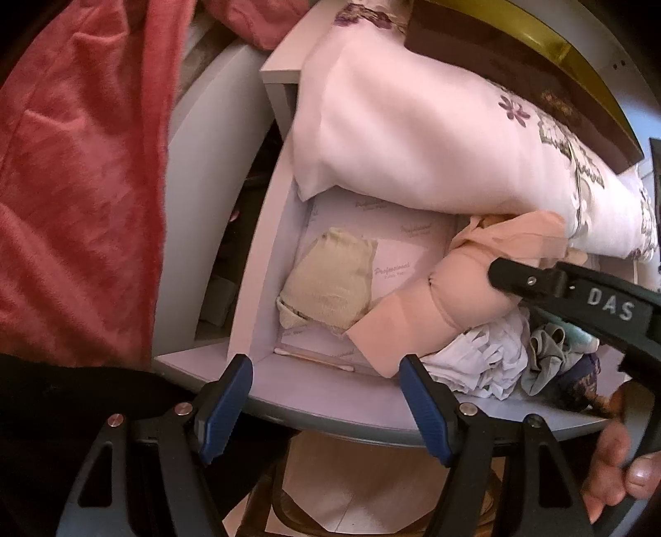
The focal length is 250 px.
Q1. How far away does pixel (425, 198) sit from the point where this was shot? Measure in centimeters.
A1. 20.7 centimetres

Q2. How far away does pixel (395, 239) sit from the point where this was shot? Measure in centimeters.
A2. 29.2 centimetres

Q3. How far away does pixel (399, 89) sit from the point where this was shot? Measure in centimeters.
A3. 15.8 centimetres

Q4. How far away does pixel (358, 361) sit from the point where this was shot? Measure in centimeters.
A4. 27.3 centimetres

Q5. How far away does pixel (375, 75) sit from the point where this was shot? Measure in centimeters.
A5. 15.8 centimetres

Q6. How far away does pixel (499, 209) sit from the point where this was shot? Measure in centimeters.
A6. 19.2 centimetres

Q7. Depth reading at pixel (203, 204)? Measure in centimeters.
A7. 25.9 centimetres

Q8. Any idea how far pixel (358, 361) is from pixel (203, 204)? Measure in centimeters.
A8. 25.2 centimetres

